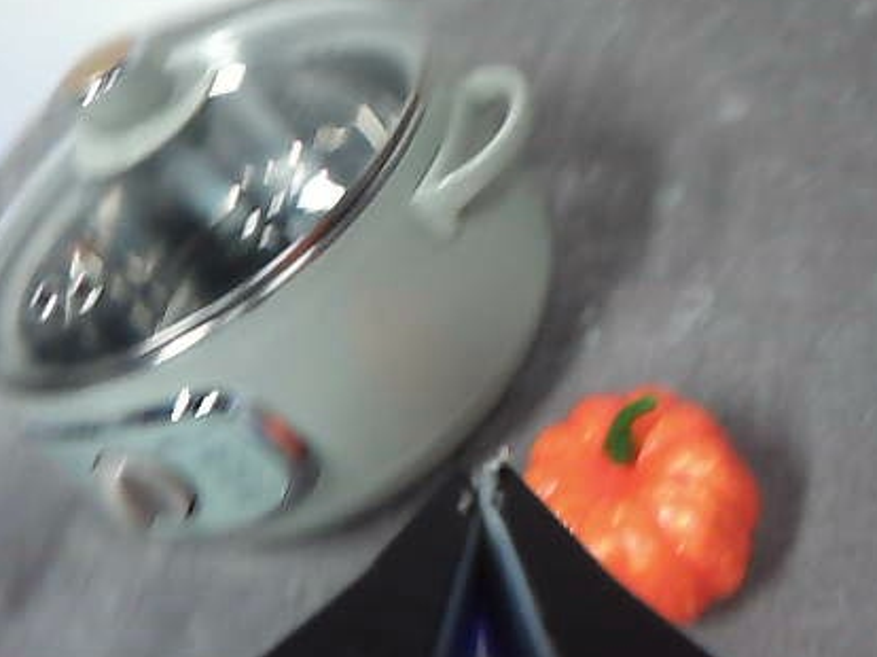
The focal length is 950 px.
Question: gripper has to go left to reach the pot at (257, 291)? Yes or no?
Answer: Yes.

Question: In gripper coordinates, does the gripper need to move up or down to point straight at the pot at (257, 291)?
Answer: Down.

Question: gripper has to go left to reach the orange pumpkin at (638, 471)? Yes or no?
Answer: No.

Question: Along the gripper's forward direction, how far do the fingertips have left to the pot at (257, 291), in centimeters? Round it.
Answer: 19 centimeters.

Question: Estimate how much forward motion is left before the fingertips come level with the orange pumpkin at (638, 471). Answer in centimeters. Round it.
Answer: 16 centimeters.

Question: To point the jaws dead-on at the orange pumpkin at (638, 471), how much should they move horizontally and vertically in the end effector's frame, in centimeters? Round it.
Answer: Right 5 centimeters, then down 9 centimeters.

